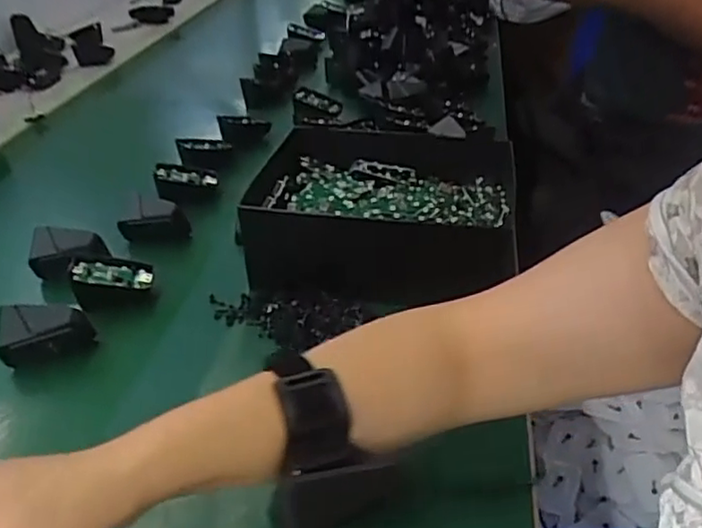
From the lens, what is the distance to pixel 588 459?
735 mm

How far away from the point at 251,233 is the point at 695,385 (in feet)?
1.232

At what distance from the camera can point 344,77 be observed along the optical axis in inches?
38.09

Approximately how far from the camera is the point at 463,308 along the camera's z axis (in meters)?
0.375

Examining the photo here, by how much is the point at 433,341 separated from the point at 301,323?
189 millimetres

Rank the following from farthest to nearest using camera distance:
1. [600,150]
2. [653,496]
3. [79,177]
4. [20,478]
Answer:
1. [79,177]
2. [600,150]
3. [653,496]
4. [20,478]

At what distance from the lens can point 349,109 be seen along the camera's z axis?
923 millimetres

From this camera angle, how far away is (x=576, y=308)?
329mm

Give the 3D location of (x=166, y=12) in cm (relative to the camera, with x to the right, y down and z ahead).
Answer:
(-36.4, -49.6, 131.7)

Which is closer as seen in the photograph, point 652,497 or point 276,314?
point 276,314

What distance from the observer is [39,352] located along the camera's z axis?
510mm

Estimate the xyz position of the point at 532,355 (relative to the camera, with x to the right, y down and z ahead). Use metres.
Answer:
(0.100, 0.050, 0.341)

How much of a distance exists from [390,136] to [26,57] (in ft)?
2.547

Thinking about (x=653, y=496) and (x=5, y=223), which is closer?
(x=653, y=496)

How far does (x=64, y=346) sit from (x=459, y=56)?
0.721m

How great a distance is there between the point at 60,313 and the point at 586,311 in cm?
39.0

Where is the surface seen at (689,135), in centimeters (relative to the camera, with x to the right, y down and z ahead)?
(41.9, -15.8, 77.6)

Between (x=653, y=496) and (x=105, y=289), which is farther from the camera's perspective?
(x=653, y=496)

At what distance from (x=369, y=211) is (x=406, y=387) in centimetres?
22.5

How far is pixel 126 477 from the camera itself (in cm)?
30.3

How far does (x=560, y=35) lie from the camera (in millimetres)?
1244

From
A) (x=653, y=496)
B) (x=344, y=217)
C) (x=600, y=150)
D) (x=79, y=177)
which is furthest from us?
(x=79, y=177)

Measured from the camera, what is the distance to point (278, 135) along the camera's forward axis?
0.877 m
